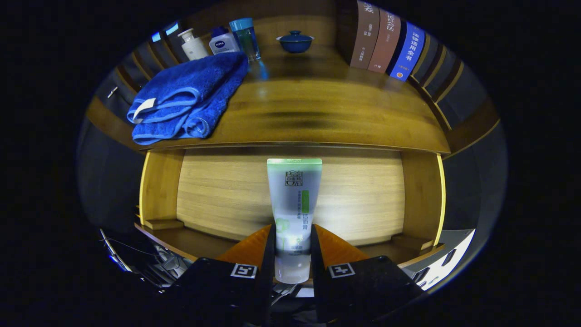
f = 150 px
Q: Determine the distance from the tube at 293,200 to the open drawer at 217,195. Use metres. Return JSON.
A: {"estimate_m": 0.210}
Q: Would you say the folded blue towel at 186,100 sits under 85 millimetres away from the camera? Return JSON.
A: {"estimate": false}
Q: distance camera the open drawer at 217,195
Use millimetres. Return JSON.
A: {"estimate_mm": 253}
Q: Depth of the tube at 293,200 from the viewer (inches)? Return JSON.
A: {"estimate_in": 4.1}
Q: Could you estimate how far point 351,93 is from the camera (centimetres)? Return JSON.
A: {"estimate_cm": 16.5}
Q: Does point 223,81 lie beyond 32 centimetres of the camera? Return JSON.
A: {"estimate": false}
